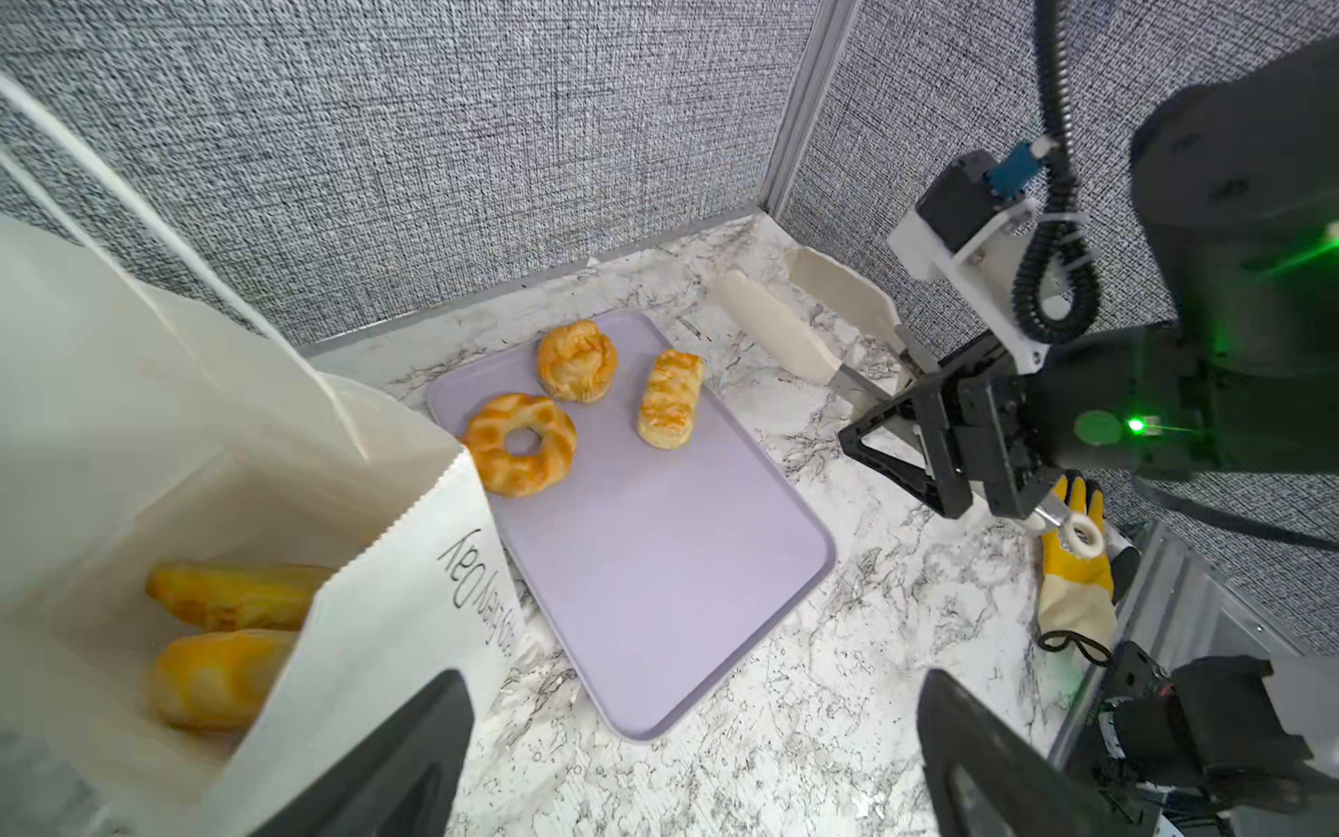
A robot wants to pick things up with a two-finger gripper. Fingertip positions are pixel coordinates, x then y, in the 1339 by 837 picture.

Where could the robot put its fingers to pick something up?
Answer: [[635, 393], [701, 414]]

